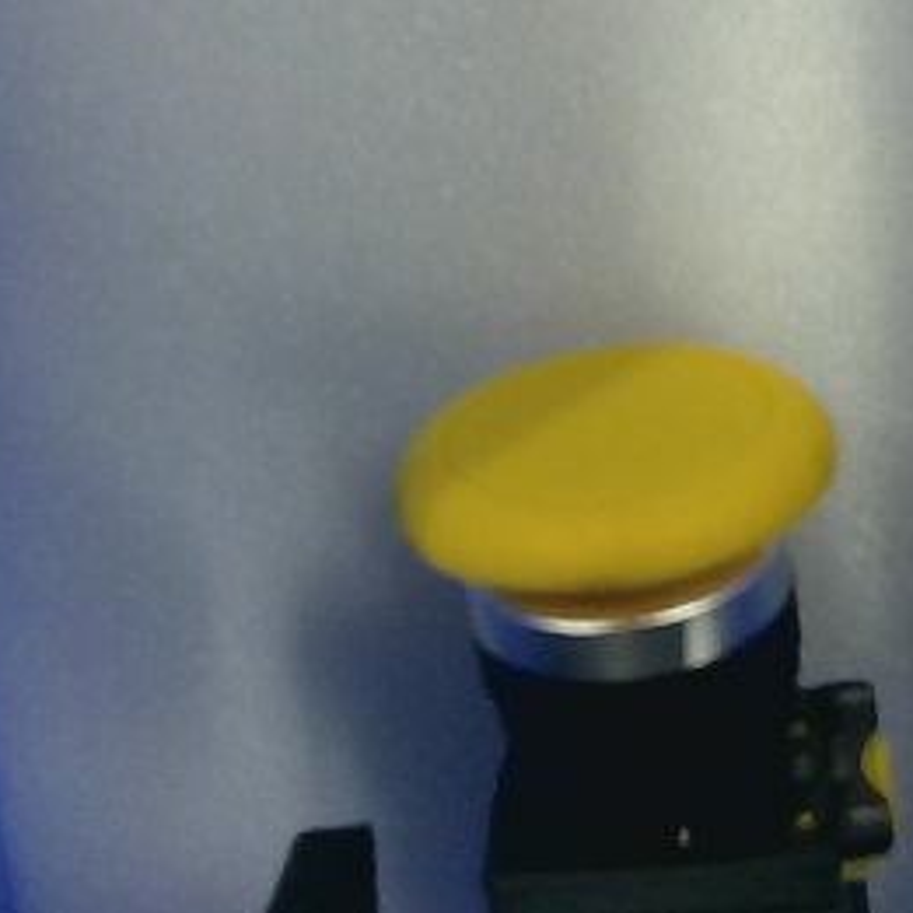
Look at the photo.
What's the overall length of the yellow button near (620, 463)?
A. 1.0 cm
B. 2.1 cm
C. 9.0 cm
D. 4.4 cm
D.
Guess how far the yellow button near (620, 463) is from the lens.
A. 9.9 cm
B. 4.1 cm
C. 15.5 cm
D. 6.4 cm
C.
